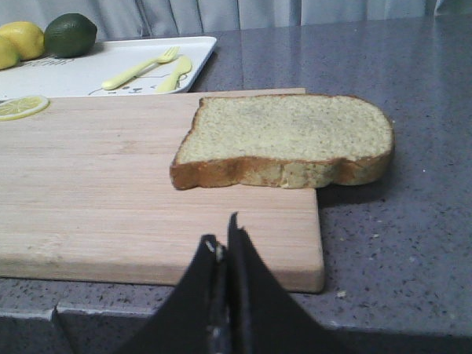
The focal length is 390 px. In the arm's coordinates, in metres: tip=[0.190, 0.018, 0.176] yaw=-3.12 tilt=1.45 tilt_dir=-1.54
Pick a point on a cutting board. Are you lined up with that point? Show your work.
Cutting board: at (88, 198)
Going straight down, the gripper lands: below the image
Offset right in the image ~ -0.093 m
Offset up in the image ~ 0.121 m
Image right, in the arm's axes = (cos(yaw), sin(yaw)) = (cos(-3.12), sin(-3.12)) = (-1.000, -0.022)
Image up, in the arm's axes = (-sin(yaw), cos(yaw)) = (0.022, -1.000)
Move = offset right * image right + offset up * image up = -0.093 * (-1.000, -0.022) + 0.121 * (0.022, -1.000) = (0.096, -0.119) m
Target = tip + move = (0.190, 0.018) + (0.096, -0.119) = (0.286, -0.101) m
Distance to move = sqrt(0.096**2 + (-0.119)**2) = 0.153 m
Lined up (within 0.02 m)? 0.153 >= 0.02, so no
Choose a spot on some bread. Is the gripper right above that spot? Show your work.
Bread: at (283, 138)
Going straight down, the gripper lands: below the image
Offset right in the image ~ 0.036 m
Offset up in the image ~ 0.144 m
Image right, in the arm's axes = (cos(yaw), sin(yaw)) = (cos(-3.12), sin(-3.12)) = (-1.000, -0.022)
Image up, in the arm's axes = (-sin(yaw), cos(yaw)) = (0.022, -1.000)
Move = offset right * image right + offset up * image up = 0.036 * (-1.000, -0.022) + 0.144 * (0.022, -1.000) = (-0.033, -0.145) m
Target = tip + move = (0.190, 0.018) + (-0.033, -0.145) = (0.157, -0.127) m
Distance to move = sqrt((-0.033)**2 + (-0.145)**2) = 0.149 m
Lined up (within 0.02 m)? 0.149 >= 0.02, so no
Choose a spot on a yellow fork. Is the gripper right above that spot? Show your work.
Yellow fork: at (140, 67)
Going straight down, the gripper lands: below the image
Offset right in the image ~ -0.114 m
Offset up in the image ~ 0.427 m
Image right, in the arm's axes = (cos(yaw), sin(yaw)) = (cos(-3.12), sin(-3.12)) = (-1.000, -0.022)
Image up, in the arm's axes = (-sin(yaw), cos(yaw)) = (0.022, -1.000)
Move = offset right * image right + offset up * image up = -0.114 * (-1.000, -0.022) + 0.427 * (0.022, -1.000) = (0.123, -0.424) m
Target = tip + move = (0.190, 0.018) + (0.123, -0.424) = (0.313, -0.406) m
Distance to move = sqrt(0.123**2 + (-0.424)**2) = 0.441 m
Lined up (within 0.02 m)? 0.441 >= 0.02, so no
